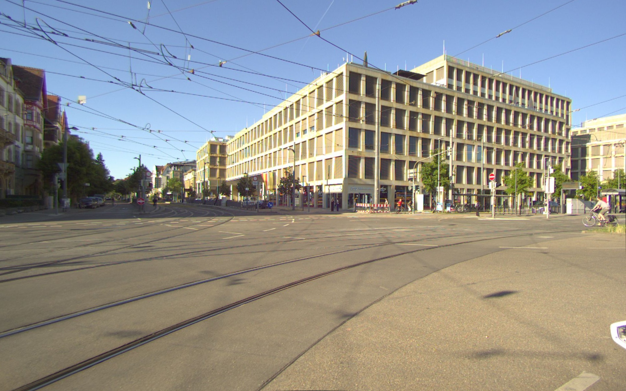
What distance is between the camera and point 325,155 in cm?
4859

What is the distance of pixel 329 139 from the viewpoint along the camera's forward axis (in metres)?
47.4

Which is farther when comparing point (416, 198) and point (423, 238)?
point (416, 198)

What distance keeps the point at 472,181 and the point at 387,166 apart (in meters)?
19.2

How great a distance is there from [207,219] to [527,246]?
52.3 feet

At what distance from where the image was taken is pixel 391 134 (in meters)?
47.6

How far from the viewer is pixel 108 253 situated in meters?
7.76

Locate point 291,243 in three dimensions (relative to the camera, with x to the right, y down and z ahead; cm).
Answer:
(-72, 134, 983)

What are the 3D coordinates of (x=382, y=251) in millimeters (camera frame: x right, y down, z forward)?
(1821, 1396, 8697)

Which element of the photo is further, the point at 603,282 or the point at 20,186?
the point at 20,186

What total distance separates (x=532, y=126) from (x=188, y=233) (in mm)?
74275

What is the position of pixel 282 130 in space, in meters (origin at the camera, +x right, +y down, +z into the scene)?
(-6.43, -12.70, 62.96)

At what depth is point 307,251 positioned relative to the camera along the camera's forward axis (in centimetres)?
857

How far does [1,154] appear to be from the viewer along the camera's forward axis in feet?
123

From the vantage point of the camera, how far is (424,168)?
42895 mm

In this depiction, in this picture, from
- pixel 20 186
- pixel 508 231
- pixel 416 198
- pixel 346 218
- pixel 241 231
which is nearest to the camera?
pixel 241 231

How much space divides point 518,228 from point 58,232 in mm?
20154

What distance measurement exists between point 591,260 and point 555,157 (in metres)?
77.1

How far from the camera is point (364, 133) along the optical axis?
150 feet

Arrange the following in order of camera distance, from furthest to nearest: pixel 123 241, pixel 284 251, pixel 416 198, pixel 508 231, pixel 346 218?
pixel 416 198
pixel 346 218
pixel 508 231
pixel 123 241
pixel 284 251

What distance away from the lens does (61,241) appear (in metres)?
9.59

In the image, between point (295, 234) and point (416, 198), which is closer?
point (295, 234)

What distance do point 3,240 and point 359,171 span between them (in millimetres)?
38987
